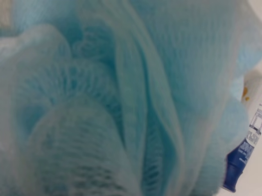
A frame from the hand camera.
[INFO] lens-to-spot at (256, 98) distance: 0.37 meters
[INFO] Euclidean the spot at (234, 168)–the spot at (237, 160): 0.01 meters
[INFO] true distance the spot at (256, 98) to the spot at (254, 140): 0.06 meters
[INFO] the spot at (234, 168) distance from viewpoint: 0.35 meters
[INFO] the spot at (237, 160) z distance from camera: 0.35 meters
